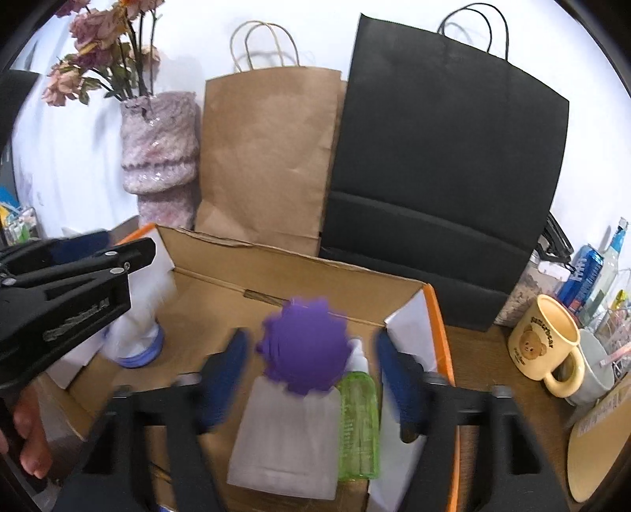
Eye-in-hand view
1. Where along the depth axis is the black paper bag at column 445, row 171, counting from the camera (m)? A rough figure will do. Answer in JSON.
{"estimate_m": 0.19}
